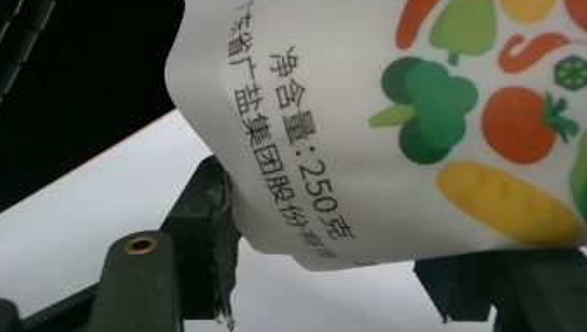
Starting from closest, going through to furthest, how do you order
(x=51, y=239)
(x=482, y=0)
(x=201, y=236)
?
(x=482, y=0) < (x=201, y=236) < (x=51, y=239)

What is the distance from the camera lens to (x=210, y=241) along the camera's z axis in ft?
0.249

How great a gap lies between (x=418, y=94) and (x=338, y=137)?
0.015 meters

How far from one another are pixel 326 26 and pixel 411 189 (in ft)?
0.103

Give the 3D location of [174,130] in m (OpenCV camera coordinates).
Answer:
(-0.132, -0.039, 0.413)

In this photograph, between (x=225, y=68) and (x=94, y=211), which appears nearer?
(x=225, y=68)

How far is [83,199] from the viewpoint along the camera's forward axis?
13.18 inches

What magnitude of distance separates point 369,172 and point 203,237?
0.117 ft

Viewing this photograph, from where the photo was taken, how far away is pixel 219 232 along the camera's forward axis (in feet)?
0.258

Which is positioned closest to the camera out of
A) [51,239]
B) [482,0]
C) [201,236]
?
[482,0]

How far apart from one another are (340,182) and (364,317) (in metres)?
0.138

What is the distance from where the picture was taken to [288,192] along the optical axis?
0.074 metres

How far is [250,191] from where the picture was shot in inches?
3.08

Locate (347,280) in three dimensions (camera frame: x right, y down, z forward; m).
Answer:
(0.029, 0.061, 0.203)

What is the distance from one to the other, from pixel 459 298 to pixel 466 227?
2.2 centimetres

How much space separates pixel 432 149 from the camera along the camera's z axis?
0.061m

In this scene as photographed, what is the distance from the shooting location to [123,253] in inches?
2.65

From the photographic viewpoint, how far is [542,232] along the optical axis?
0.062m

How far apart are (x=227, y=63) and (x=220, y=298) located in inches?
1.91

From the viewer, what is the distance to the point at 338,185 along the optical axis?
0.225 feet

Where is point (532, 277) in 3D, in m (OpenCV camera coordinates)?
(0.038, 0.018, 0.061)

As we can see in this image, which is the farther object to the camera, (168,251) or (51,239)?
(51,239)
